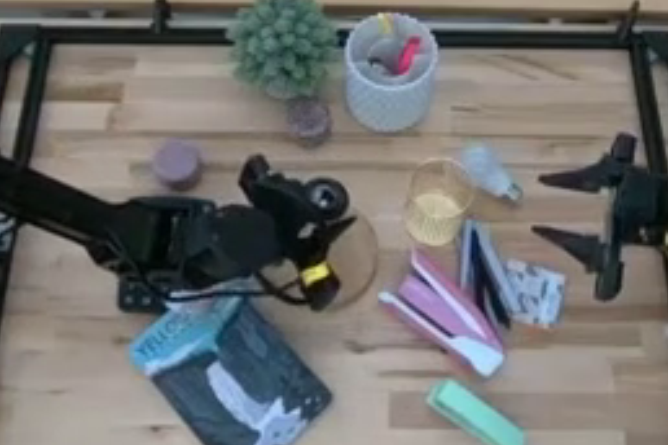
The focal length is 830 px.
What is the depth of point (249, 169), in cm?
91.4
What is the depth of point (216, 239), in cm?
76.2
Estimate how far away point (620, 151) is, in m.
0.90
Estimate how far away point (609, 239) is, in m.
0.89
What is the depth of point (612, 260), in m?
0.85
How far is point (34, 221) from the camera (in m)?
0.75
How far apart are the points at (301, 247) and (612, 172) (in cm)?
35.0
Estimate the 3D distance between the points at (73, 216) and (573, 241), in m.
0.51
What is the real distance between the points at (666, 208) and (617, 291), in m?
0.11
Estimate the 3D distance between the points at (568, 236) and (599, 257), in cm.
3.9
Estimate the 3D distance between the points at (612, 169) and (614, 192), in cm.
2.7
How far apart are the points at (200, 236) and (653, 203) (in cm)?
44.6
